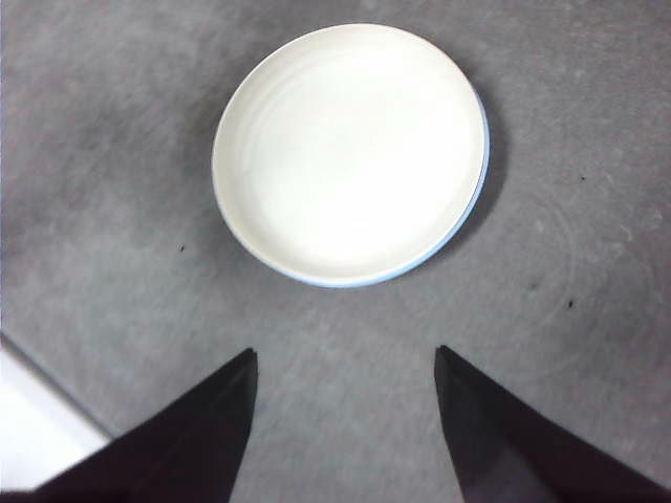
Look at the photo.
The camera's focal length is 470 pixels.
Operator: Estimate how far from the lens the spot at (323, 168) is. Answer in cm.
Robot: 37.5 centimetres
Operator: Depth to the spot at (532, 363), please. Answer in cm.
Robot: 30.1 centimetres
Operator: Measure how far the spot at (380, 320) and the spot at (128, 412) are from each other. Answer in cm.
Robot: 21.5 centimetres
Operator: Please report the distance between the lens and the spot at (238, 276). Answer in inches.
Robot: 15.0 inches
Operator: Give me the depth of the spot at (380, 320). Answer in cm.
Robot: 33.8 centimetres
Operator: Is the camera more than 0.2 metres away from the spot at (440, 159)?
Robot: yes
